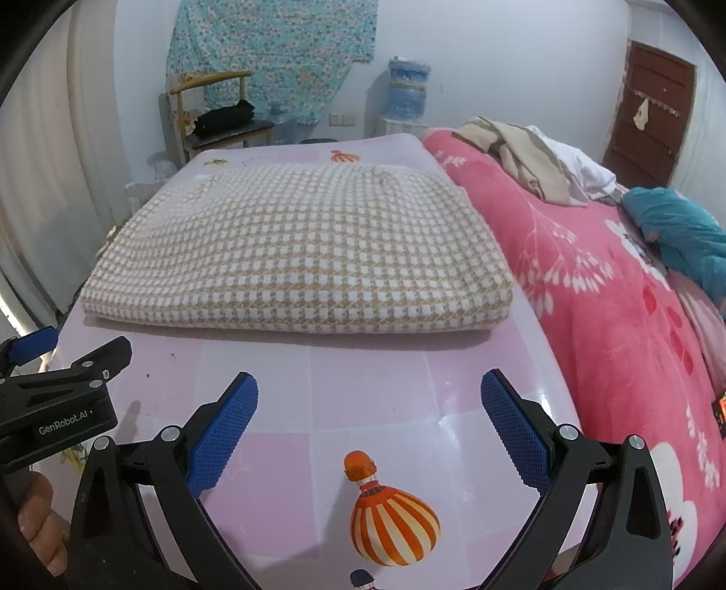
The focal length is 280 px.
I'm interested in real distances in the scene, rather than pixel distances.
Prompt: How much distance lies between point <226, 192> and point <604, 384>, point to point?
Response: 46.2 cm

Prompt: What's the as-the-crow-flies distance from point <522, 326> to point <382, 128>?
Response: 161.6 cm

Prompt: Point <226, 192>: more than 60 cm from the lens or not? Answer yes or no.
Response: no

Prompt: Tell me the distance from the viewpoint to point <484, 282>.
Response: 22.6 cm

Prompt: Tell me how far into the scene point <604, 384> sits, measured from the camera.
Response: 19.3 cm

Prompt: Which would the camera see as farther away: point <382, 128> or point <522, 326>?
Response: point <382, 128>

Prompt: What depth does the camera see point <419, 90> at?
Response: 128.3 cm

